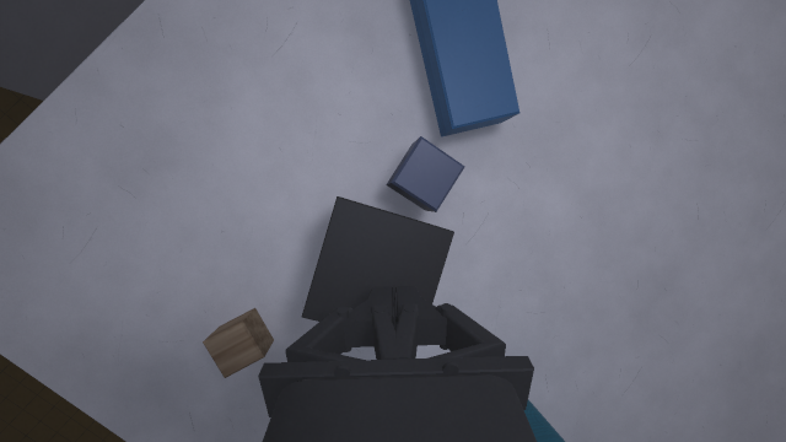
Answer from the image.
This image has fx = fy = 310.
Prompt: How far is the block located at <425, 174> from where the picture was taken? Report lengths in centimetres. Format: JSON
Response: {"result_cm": 18.1}

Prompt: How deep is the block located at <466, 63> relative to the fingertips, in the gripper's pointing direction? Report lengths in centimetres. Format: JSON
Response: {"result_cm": 8.5}

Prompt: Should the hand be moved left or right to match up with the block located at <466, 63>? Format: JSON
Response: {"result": "right"}

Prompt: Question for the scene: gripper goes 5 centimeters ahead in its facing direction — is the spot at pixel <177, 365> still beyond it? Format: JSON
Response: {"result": false}

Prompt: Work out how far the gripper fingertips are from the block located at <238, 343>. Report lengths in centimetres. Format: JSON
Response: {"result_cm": 10.2}

